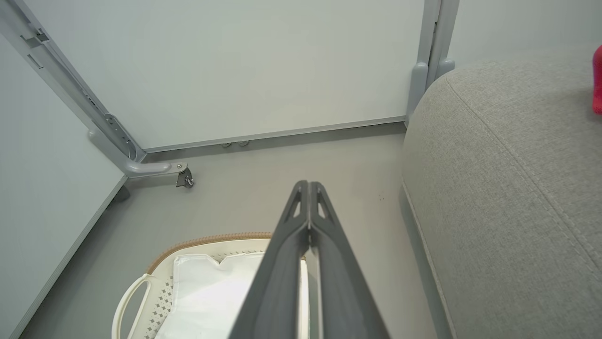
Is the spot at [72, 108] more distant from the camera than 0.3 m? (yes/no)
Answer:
yes
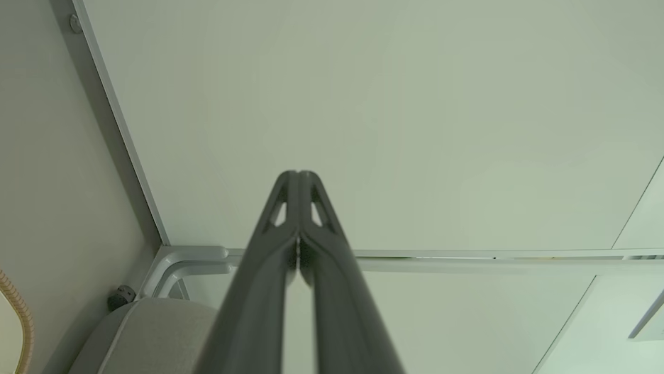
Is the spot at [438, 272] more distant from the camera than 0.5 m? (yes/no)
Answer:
yes
